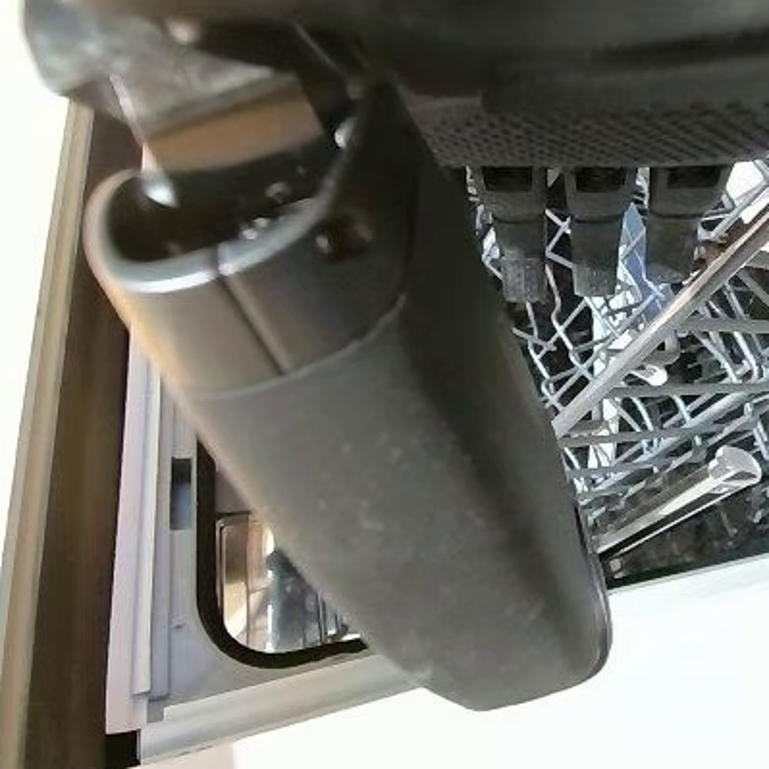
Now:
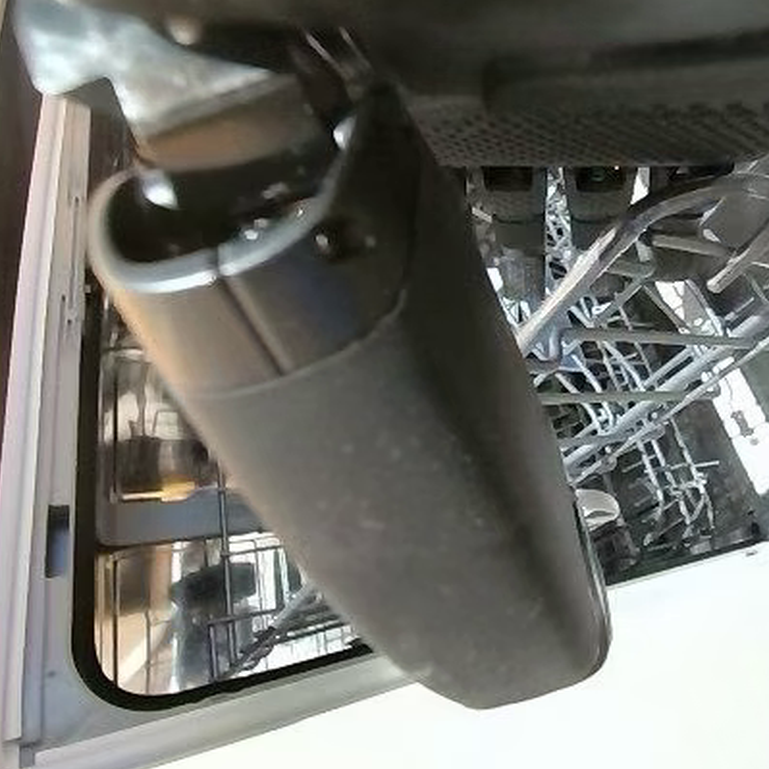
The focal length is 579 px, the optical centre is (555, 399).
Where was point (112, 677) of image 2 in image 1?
[235, 633]
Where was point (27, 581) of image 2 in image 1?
[153, 535]
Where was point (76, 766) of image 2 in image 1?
[201, 722]
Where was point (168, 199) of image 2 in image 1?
on the gripper
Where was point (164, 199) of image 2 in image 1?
on the gripper
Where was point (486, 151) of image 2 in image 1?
on the gripper
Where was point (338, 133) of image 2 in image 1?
on the gripper
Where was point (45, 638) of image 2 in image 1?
[171, 592]
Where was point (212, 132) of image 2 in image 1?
on the gripper
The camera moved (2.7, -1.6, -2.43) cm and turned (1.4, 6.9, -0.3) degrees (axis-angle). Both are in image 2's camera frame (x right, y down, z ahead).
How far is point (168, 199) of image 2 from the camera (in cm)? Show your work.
Same point in image 1: it moves with the camera, so can't triangulate
Depth ≈ 4.6 cm
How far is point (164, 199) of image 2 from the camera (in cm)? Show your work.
Same point in image 1: it moves with the camera, so can't triangulate
Depth ≈ 4.6 cm
